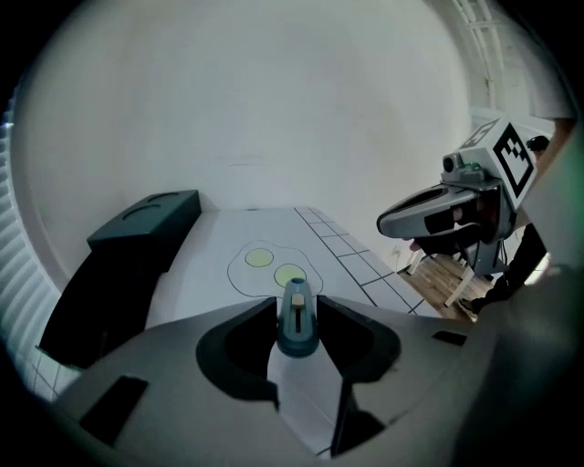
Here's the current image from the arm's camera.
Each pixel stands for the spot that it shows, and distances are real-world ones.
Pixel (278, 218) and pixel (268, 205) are eight centimetres apart.
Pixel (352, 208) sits fifty-two centimetres from the camera.
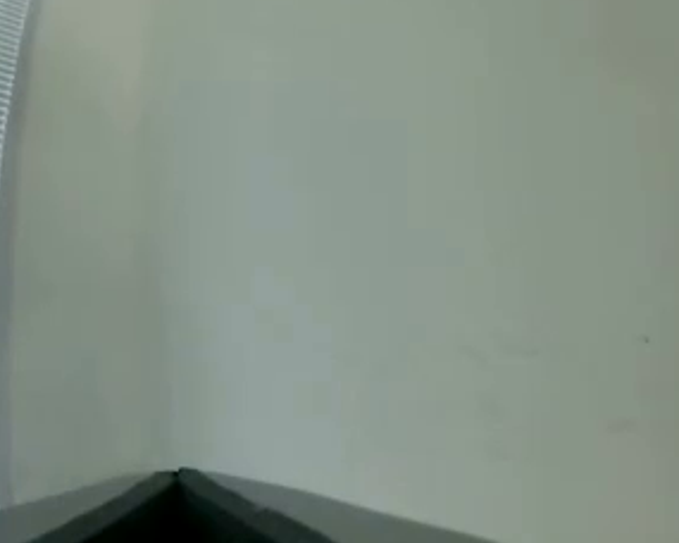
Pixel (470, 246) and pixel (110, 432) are sixty-five centimetres apart.
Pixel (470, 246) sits thirty-eight centimetres from the camera.
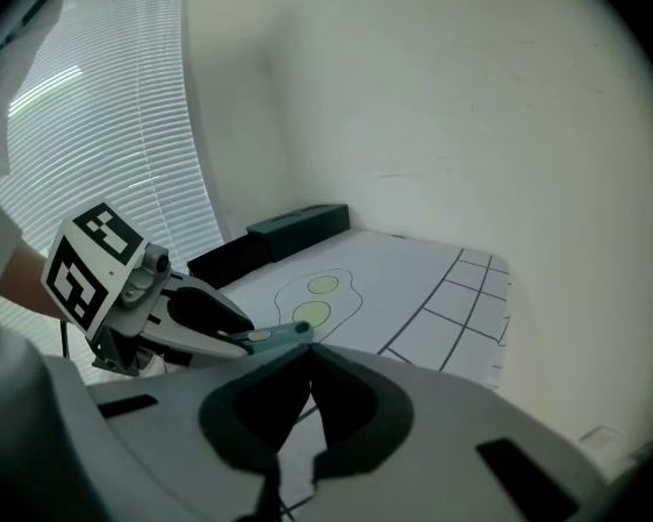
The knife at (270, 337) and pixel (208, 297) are eight centimetres apart.
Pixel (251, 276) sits thirty-two centimetres from the camera.
